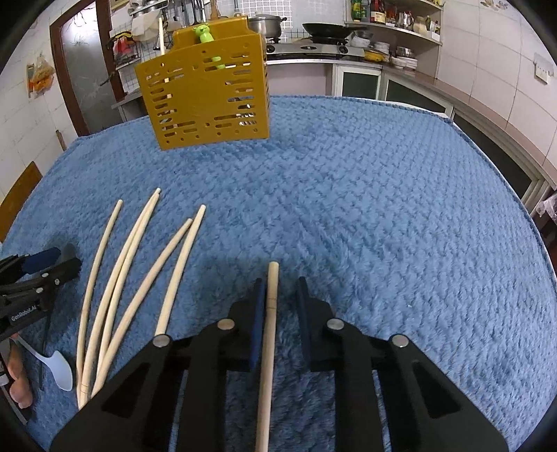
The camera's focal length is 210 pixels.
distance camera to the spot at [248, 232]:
154 millimetres
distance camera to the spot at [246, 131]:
237 millimetres
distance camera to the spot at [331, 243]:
144 millimetres
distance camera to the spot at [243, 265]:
137 millimetres
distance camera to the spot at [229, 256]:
142 millimetres
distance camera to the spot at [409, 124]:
281 millimetres
